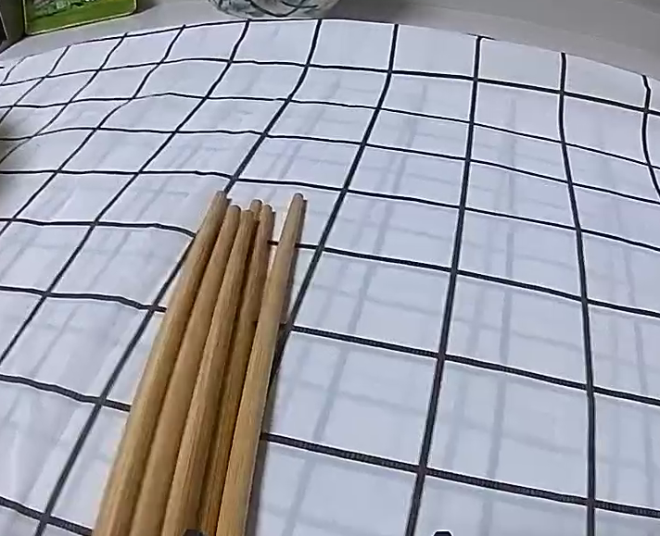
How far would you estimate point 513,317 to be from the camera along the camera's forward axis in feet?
0.58

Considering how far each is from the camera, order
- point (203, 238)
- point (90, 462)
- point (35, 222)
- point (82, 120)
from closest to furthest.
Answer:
point (90, 462), point (203, 238), point (35, 222), point (82, 120)

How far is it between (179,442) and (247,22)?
0.29 metres

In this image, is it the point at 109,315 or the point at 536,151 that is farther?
the point at 536,151

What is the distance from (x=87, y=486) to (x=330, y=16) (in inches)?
14.80

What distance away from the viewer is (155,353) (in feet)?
0.54

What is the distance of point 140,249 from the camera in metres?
0.20

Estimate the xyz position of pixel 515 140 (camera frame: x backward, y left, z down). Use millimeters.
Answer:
(-267, -90, -67)

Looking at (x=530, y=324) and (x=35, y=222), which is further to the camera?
(x=35, y=222)

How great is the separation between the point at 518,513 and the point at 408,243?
10.5cm

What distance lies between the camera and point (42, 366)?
6.50 inches

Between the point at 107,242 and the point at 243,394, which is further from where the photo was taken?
the point at 107,242

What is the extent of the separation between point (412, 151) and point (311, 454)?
6.23 inches

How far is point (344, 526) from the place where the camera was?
12.6 centimetres

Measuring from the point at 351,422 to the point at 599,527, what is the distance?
7.2cm

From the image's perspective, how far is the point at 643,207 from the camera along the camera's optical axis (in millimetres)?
229

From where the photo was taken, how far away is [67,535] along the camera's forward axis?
0.403 ft

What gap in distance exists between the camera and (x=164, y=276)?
0.19 m

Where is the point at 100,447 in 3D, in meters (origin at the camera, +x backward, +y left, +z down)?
(-0.143, 0.064, 0.047)

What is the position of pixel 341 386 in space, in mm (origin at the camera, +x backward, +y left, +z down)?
(-157, -3, 33)

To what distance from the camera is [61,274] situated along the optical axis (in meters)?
0.20

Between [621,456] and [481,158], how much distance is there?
0.15 m

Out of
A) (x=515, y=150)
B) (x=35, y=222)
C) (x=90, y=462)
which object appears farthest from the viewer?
(x=515, y=150)
